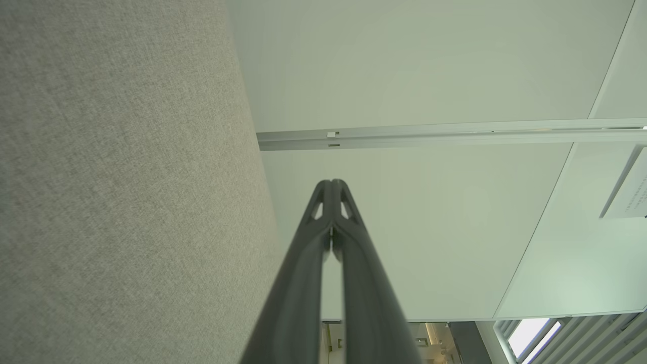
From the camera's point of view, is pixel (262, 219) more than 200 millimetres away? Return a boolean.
true
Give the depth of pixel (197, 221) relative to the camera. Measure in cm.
23.6 centimetres
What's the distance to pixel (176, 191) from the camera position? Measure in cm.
20.8 centimetres
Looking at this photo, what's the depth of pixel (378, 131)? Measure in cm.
71.7 centimetres
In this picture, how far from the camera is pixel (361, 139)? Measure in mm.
736 millimetres
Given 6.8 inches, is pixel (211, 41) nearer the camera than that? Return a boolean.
false
